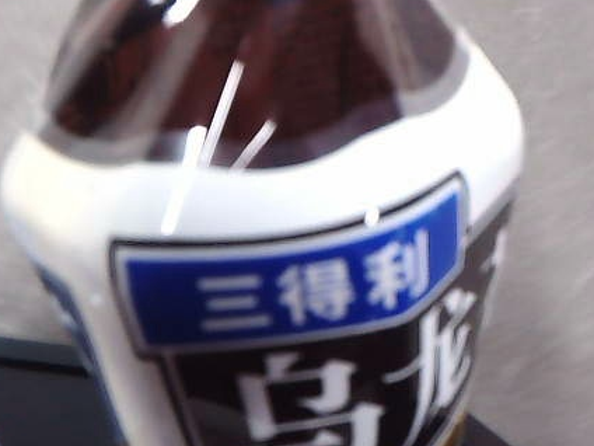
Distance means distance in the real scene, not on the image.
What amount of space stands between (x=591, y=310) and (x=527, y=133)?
0.133 metres

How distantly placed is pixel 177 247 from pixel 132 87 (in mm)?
20

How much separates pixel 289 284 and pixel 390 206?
1.4 cm

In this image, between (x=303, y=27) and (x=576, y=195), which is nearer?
(x=303, y=27)

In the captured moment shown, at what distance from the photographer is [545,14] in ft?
1.571

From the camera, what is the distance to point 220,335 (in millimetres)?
66

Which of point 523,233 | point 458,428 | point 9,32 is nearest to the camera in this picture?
point 458,428

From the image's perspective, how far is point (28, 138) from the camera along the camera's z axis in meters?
0.075

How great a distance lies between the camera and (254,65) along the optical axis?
0.070m

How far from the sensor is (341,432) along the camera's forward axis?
73 mm

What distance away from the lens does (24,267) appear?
1.028 ft

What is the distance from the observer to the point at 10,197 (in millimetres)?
73

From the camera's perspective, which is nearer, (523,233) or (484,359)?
(484,359)

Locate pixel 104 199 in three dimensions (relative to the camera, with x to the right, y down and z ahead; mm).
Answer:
(-20, -2, 66)

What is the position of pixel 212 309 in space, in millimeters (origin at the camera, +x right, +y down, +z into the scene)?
(-9, 9, 65)

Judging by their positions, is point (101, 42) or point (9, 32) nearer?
point (101, 42)

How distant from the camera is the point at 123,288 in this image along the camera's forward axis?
0.065 m

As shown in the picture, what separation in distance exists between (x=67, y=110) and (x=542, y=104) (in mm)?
374

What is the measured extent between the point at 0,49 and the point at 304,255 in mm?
479

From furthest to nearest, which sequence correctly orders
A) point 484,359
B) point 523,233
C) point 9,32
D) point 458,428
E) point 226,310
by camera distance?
point 9,32, point 523,233, point 484,359, point 458,428, point 226,310

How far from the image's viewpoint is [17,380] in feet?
0.865

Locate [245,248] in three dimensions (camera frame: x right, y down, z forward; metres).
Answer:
(-0.005, 0.003, 0.064)
